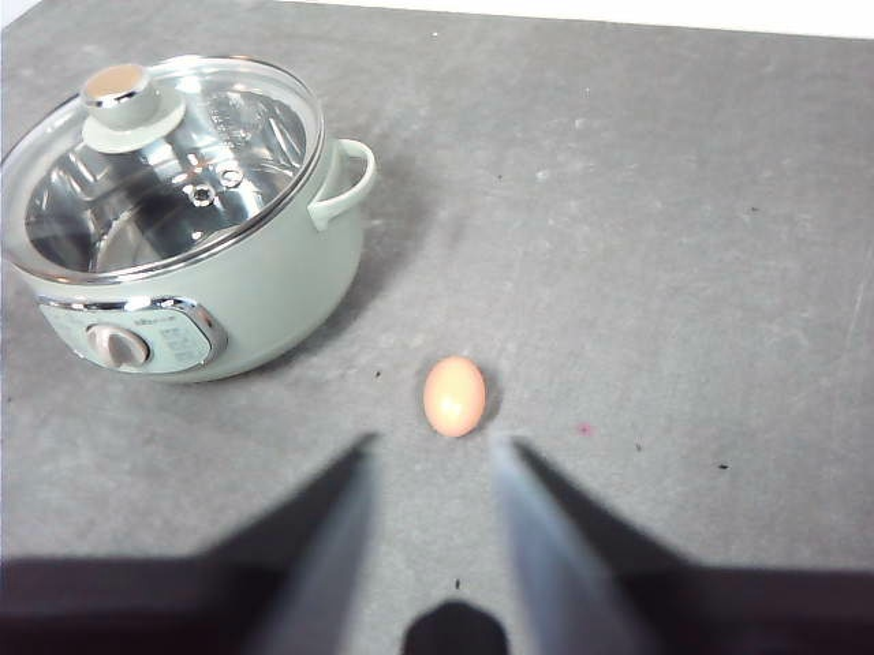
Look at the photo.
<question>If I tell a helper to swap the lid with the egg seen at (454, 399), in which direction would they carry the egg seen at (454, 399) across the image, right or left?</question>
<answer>left</answer>
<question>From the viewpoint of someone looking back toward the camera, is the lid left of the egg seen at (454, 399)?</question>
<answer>no</answer>
